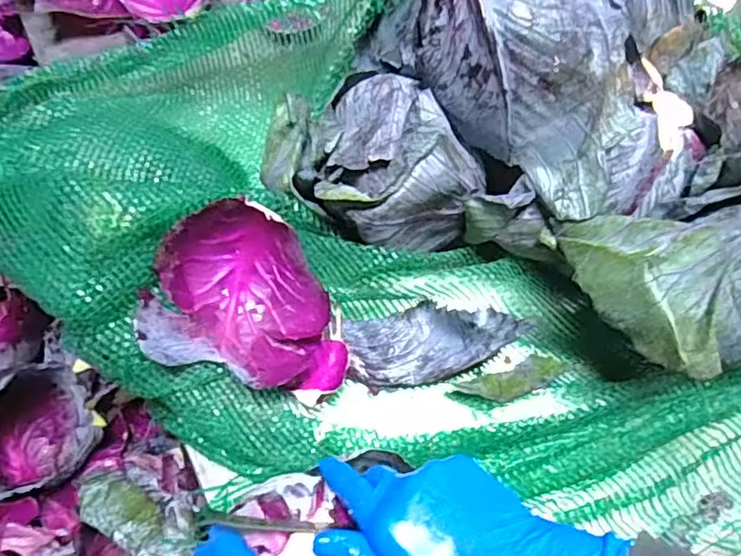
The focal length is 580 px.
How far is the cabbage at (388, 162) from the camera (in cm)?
42.8
